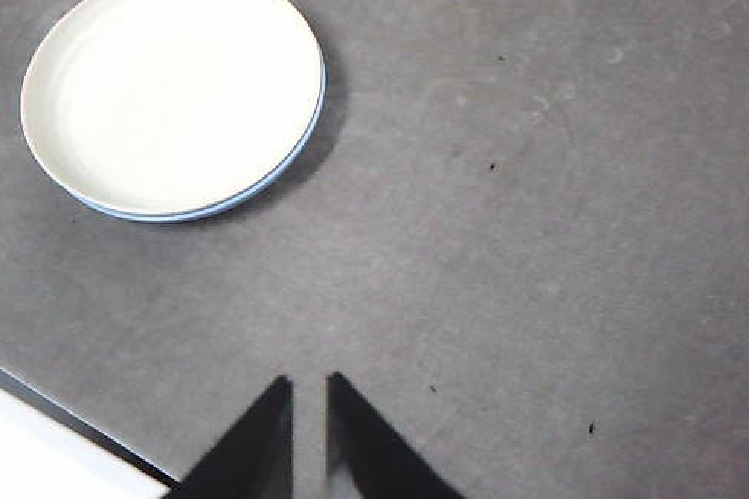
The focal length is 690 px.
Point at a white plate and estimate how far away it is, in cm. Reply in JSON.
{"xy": [170, 98], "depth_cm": 48.5}
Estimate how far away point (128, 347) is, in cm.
41.6
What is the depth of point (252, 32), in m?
0.491
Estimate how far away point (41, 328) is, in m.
0.431
